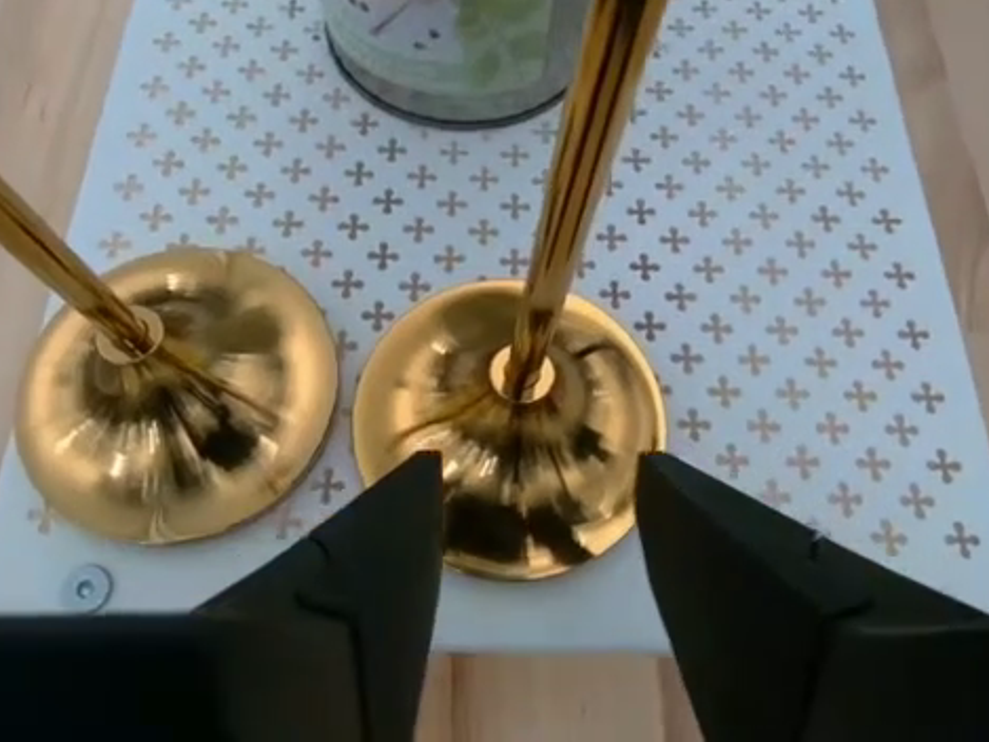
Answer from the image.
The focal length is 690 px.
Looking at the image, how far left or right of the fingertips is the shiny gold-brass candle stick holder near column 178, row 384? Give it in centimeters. 6.9 cm to the left.
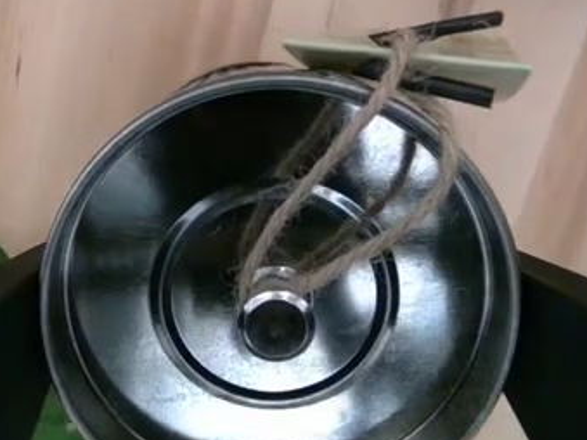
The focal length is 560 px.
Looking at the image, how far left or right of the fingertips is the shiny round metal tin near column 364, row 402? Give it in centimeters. 1.3 cm to the right.
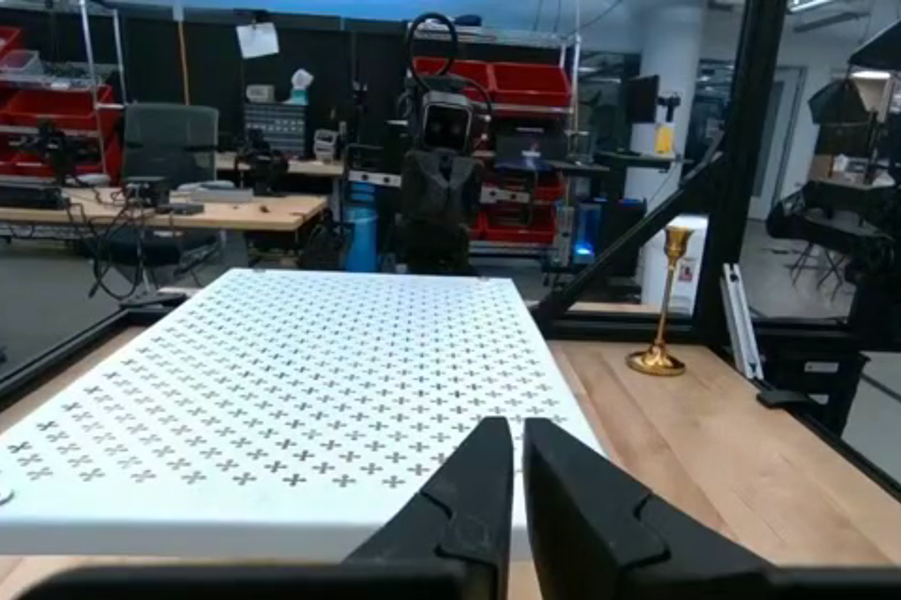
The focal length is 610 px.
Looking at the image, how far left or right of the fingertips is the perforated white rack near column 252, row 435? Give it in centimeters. 8.8 cm to the left.
